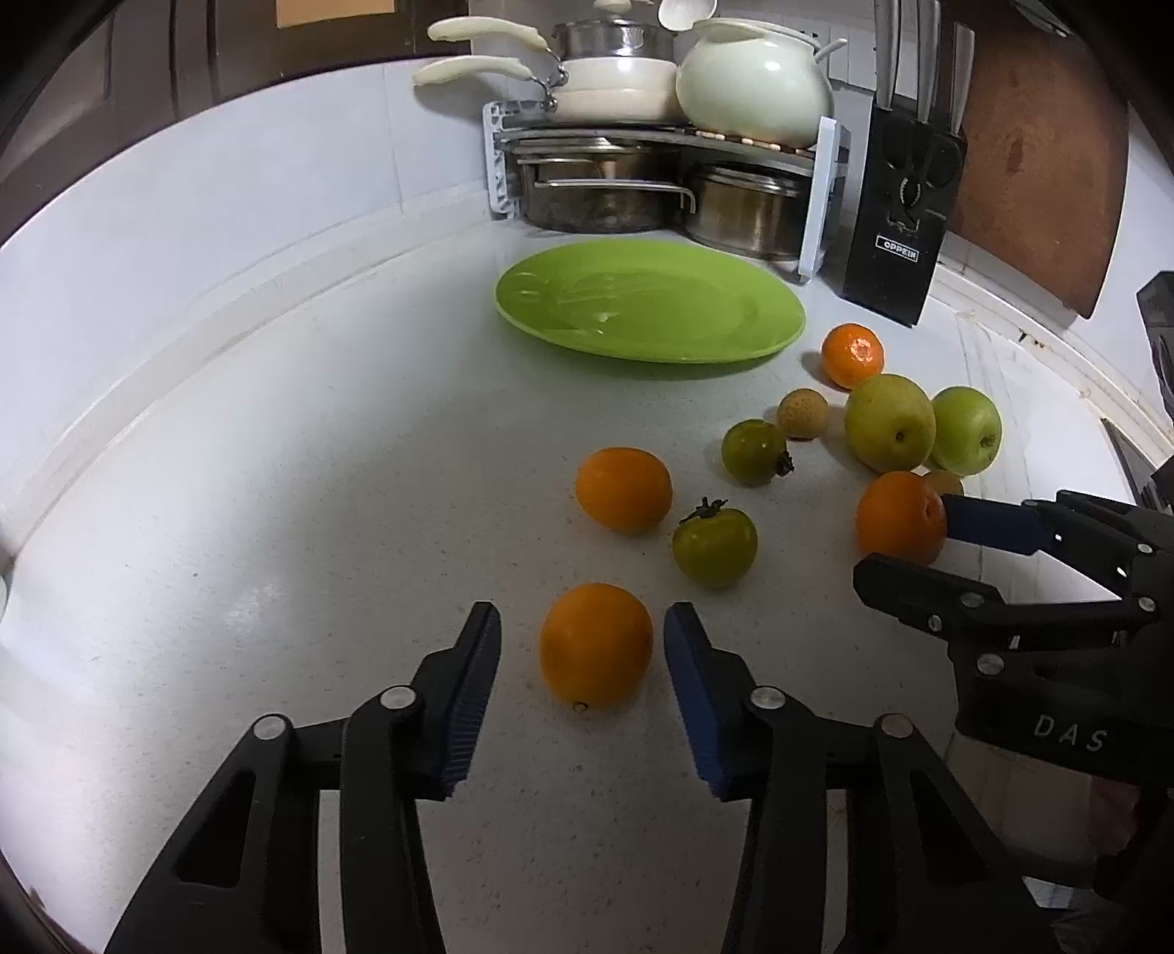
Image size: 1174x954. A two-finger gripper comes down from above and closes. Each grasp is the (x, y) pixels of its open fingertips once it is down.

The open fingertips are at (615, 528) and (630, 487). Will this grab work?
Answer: No

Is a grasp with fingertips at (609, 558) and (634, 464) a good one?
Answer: Yes

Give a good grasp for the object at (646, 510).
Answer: [[573, 456], [624, 583]]

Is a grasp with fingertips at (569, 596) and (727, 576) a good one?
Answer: No

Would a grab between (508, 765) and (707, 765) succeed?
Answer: No

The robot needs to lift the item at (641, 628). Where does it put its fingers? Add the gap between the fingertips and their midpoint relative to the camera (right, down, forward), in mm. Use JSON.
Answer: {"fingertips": [[510, 655], [682, 659]], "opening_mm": 53, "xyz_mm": [4, 50, 132]}

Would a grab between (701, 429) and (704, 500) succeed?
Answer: No

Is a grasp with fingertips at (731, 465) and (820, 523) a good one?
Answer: No

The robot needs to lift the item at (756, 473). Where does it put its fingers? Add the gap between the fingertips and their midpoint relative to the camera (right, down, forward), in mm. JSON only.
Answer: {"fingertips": [[677, 463], [818, 469]], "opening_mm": 68, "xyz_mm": [74, -14, 188]}

